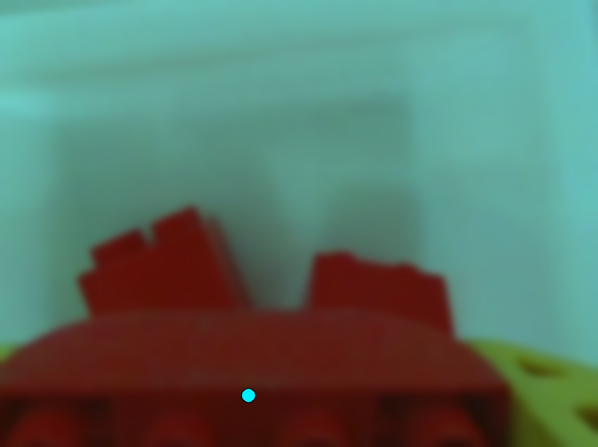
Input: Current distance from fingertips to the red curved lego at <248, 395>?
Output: roughly 1.1 in
